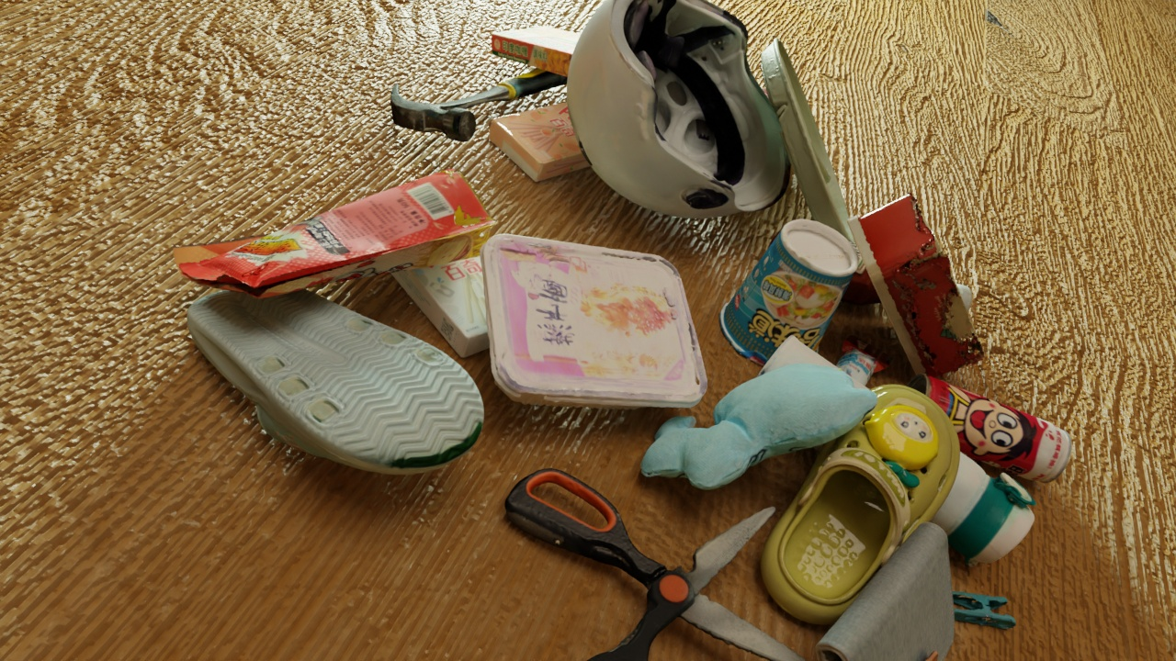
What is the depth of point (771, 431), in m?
0.59
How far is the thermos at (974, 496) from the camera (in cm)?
66.4
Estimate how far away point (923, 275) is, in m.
0.71
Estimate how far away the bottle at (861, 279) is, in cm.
83.6
